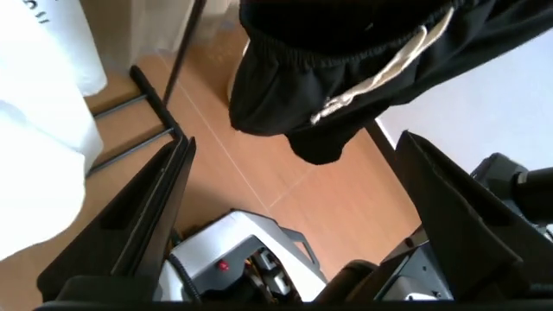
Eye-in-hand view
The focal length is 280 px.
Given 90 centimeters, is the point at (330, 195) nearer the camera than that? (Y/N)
N

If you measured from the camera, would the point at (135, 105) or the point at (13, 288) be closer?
The point at (13, 288)

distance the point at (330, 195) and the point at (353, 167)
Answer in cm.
24 centimeters

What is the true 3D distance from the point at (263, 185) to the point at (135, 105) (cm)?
62 centimeters

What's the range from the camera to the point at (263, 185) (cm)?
129 centimeters

